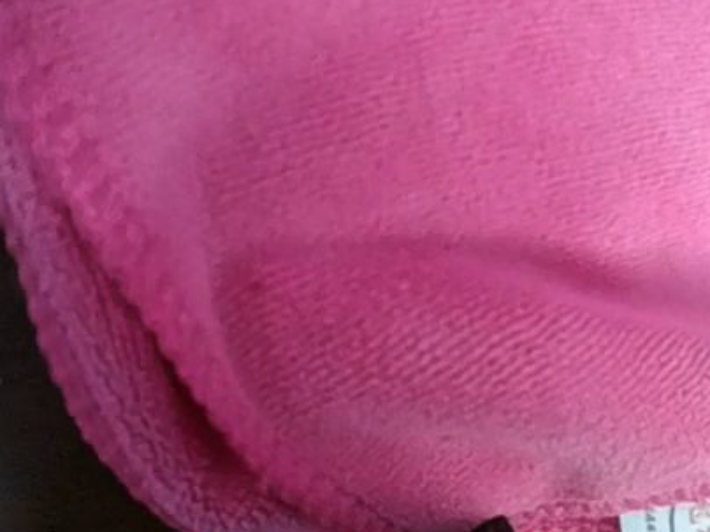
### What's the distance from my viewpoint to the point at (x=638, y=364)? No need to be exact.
About 8 centimeters from the camera.

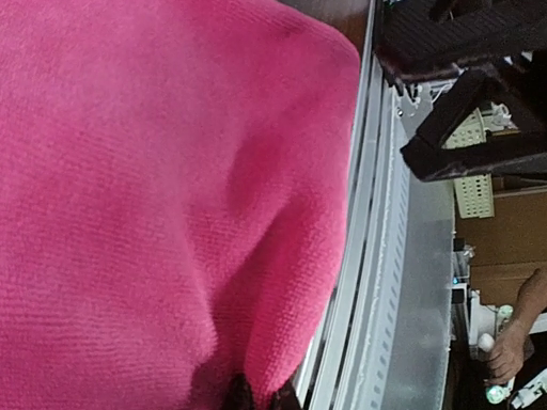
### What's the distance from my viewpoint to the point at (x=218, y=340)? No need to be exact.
About 9 centimeters from the camera.

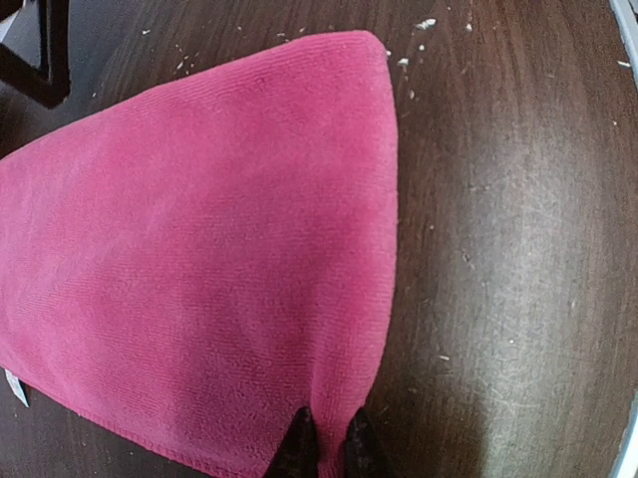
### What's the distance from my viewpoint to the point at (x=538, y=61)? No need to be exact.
About 9 centimeters from the camera.

